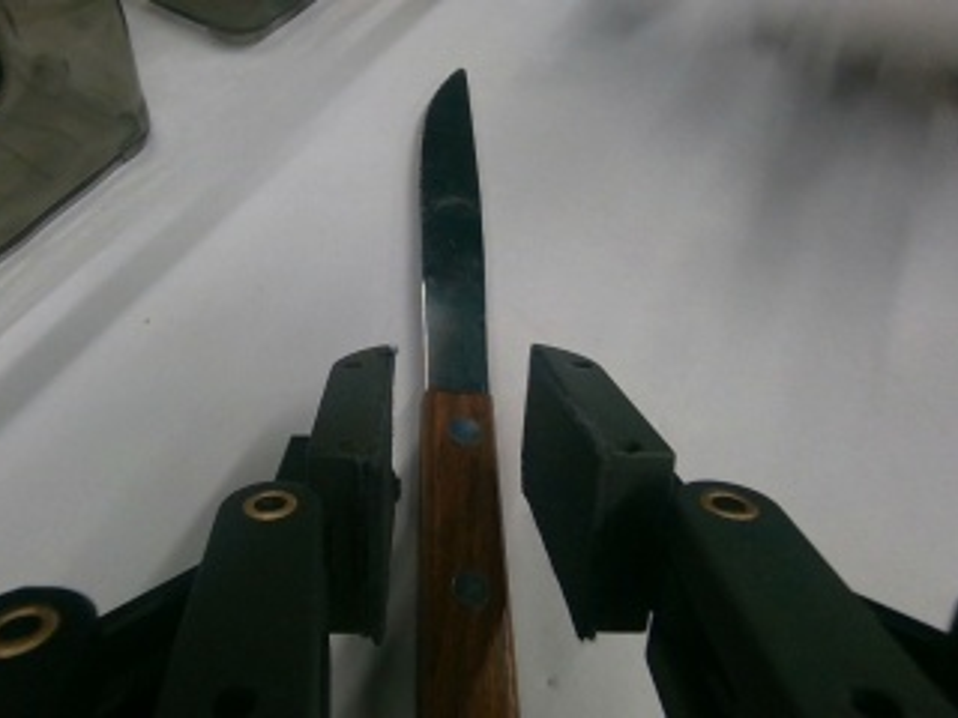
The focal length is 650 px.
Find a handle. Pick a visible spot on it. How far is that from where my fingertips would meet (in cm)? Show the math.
Where the fingertips would meet: at (460, 395), depth ≈ 11.2 cm
Handle: at (465, 605), depth ≈ 8.9 cm
Forward = object depth - fingertip depth = 8.9 - 11.2 = -2.3 cm
Right of the fingertips ≈ -0.1 cm
Down from the fingertips ≈ 2.8 cm
Straight-line distance = √(forward² + right² + down²) = √((-2.3)² + (-0.1)² + 2.8²) = 3.6 cm
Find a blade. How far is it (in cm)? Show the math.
Pixel: (447, 172)
Edge pixels: (423, 234), (480, 233)
Size in the image = √((480 - 423)² + (234 - 233)²) = 57 px
Real size ≈ 1.3 cm
Depth = focal length × real size / size in the image = 650 × 1.3 / 57 = 14.8 cm
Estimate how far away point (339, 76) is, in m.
0.181
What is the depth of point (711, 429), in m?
0.132
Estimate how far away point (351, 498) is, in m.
0.068
